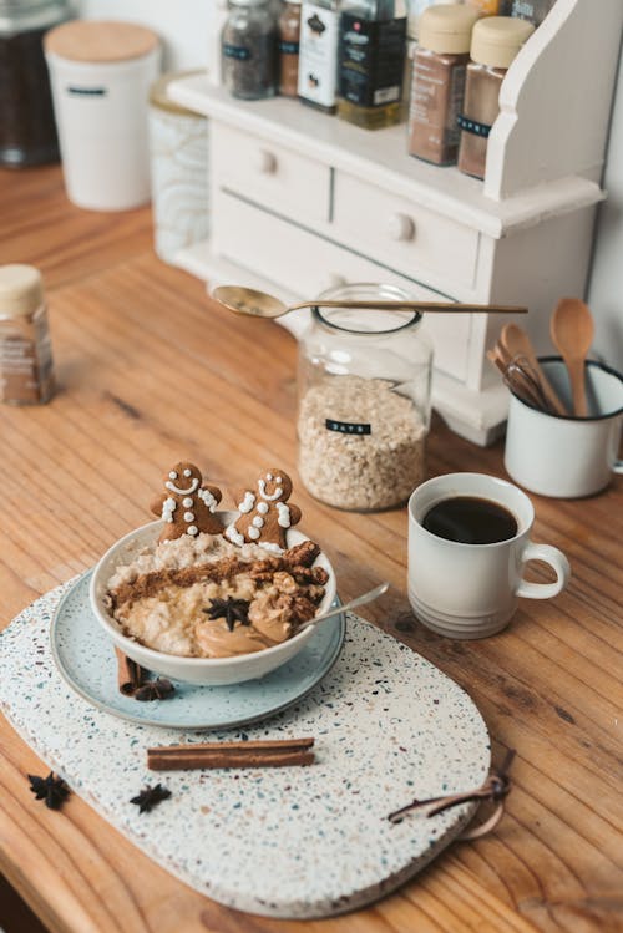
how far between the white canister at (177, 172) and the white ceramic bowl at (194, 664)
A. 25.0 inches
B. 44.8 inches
A.
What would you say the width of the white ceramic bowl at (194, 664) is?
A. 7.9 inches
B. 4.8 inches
B.
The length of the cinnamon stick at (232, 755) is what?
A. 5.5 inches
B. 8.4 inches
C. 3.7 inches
C.
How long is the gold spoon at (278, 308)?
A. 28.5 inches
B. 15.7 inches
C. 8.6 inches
C.
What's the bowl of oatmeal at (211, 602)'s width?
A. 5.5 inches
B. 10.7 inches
A.
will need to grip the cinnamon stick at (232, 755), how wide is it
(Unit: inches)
0.5 inches
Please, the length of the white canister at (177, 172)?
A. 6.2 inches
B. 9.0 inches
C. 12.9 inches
A.
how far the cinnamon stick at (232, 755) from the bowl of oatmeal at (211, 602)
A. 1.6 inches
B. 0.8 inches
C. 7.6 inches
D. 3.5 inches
D.
